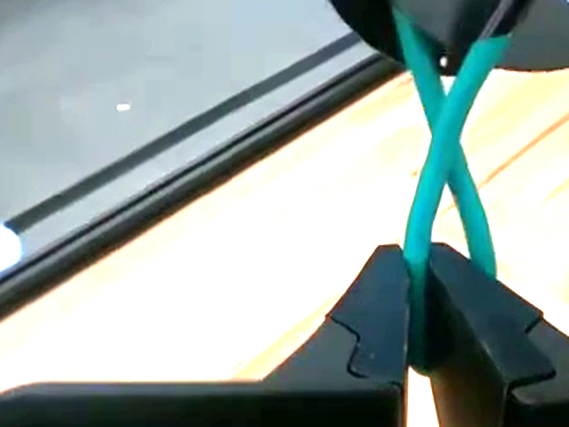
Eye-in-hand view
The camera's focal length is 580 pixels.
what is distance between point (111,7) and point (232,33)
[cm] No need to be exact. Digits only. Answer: 66
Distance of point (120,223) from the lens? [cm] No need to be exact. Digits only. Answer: 43
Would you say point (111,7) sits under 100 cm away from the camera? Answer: no
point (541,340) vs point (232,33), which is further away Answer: point (232,33)
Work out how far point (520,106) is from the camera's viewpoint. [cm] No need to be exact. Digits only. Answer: 46
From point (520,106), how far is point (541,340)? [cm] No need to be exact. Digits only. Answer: 44
